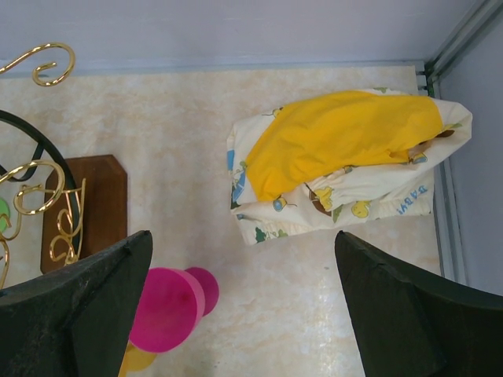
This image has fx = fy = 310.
depth of the gold curl at (55, 45) = 11.2 inches.
the gold curl at (55, 45) left-right relation to gripper = Left.
